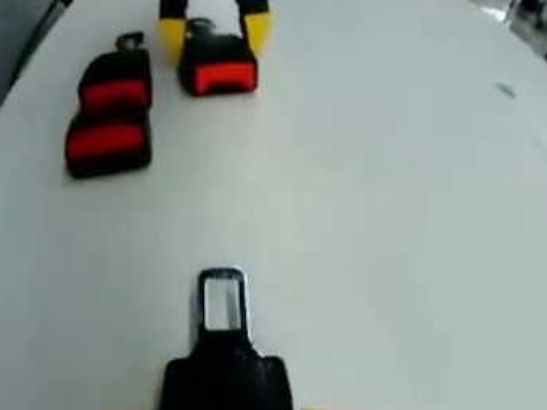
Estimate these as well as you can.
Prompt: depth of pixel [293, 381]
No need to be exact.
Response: About 5 inches

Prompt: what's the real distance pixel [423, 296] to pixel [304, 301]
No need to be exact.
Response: About 3 inches

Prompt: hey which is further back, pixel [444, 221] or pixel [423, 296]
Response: Pixel [444, 221]

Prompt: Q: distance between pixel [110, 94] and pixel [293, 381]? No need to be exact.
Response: About 8 inches

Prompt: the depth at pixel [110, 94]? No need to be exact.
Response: About 8 inches

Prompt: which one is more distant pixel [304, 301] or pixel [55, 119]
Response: Pixel [55, 119]

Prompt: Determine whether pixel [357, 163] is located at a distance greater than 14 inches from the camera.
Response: No

